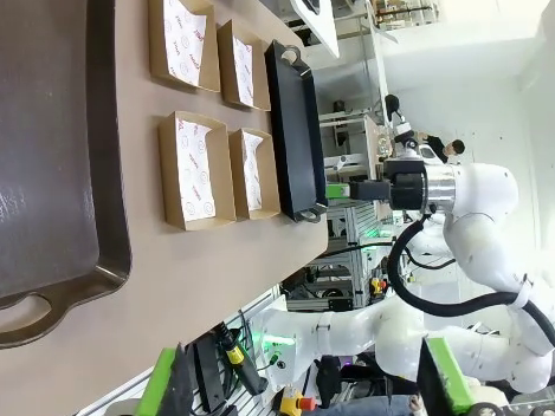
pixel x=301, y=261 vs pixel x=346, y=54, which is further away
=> pixel x=346, y=54
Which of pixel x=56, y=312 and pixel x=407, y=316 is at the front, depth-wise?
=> pixel x=56, y=312
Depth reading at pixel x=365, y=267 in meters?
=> 2.448 meters
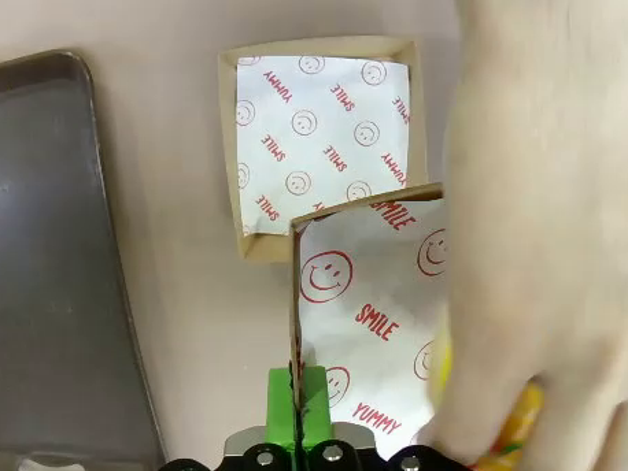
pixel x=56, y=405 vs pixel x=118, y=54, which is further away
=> pixel x=56, y=405
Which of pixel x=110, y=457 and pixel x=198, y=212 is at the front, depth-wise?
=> pixel x=198, y=212
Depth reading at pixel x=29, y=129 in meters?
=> 0.337 meters
